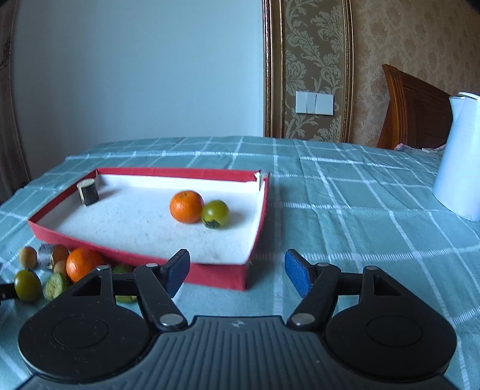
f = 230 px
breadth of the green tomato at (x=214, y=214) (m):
0.031
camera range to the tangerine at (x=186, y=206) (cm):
25.8
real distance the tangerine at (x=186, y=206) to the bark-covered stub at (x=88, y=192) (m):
0.182
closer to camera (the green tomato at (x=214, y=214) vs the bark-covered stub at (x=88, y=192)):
green tomato
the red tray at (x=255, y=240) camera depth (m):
0.202
